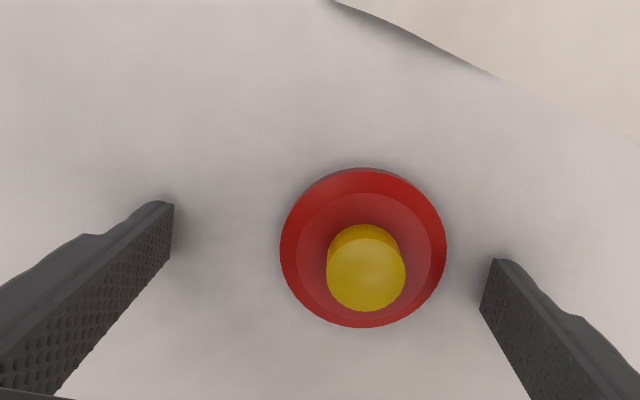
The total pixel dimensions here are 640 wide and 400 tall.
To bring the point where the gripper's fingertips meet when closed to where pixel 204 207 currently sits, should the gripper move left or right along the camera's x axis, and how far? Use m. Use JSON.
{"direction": "left", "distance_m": 0.051}

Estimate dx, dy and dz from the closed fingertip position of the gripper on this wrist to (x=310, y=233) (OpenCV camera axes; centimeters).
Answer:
(-0.8, -1.1, -1.3)

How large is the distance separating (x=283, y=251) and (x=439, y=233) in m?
0.06

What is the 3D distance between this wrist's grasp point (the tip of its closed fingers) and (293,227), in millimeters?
22

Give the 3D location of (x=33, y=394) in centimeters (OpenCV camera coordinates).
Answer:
(-4.1, 2.8, 7.3)

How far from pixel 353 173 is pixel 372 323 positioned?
2.46 inches

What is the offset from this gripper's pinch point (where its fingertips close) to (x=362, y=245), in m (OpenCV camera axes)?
(0.011, -0.008, -0.032)

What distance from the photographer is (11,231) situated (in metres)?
0.21

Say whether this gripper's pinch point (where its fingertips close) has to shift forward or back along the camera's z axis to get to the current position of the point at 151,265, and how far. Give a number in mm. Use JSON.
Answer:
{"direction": "back", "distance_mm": 24}

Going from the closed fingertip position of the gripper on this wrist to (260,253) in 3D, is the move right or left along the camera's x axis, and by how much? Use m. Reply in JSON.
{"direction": "left", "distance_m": 0.029}

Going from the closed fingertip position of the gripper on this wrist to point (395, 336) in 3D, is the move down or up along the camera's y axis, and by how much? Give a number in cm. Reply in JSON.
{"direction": "down", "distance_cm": 3.5}

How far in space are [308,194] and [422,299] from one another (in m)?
0.06

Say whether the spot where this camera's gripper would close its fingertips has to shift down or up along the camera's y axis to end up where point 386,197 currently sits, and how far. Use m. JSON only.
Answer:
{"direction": "up", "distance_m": 0.024}

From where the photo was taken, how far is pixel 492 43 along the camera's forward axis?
0.18 metres

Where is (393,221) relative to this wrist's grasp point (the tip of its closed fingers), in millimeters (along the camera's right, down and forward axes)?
(24, -15, -15)

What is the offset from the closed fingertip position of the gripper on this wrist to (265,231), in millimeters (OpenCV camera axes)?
(-26, -11, 1)

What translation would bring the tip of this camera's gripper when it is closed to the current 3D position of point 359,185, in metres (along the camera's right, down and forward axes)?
(0.011, -0.029, -0.016)

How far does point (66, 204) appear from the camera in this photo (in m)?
0.21

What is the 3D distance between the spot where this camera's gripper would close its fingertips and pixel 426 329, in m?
0.05

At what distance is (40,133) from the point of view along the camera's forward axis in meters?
0.20
